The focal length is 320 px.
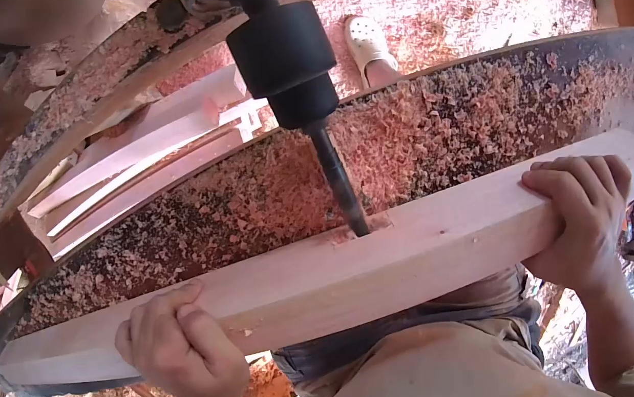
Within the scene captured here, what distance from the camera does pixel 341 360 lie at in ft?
1.292

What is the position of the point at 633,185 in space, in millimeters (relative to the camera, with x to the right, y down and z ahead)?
(312, -22, 191)

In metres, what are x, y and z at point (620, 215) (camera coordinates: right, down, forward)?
(0.263, 0.009, 0.178)

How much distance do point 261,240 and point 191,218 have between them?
2.79 inches

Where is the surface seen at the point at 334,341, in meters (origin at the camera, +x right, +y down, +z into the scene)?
(0.021, 0.189, 0.386)

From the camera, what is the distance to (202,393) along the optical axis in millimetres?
199

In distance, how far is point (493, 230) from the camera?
20.9cm

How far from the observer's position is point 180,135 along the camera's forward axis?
642 mm

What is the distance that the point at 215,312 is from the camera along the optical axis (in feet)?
0.753

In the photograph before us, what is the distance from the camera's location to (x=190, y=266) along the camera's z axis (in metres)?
0.303

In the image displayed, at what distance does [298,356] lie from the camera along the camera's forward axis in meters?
0.411

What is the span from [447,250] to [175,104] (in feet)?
2.105

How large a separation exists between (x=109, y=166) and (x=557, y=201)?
919mm

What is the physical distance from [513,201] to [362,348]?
27.6cm

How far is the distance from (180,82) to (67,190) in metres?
0.459

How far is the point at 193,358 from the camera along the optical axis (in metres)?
0.200

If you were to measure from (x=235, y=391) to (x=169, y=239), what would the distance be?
15.8cm

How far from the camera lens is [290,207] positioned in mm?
286

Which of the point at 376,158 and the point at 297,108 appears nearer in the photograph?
the point at 297,108
